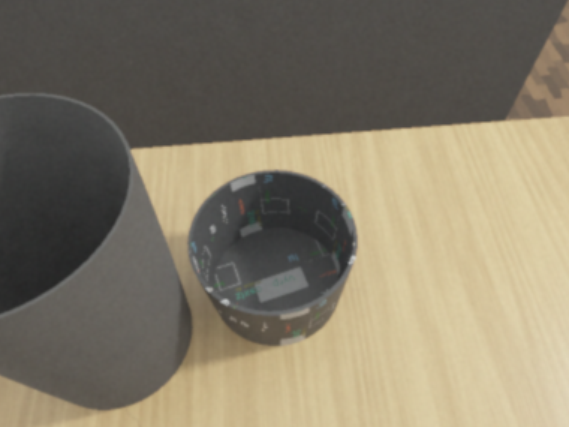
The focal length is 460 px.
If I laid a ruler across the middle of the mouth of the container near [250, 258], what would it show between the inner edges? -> 3in
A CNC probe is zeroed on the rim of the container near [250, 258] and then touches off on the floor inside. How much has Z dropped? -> 2in
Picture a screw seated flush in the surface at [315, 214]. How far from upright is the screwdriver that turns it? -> 86 deg
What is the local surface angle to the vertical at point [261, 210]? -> 4 deg
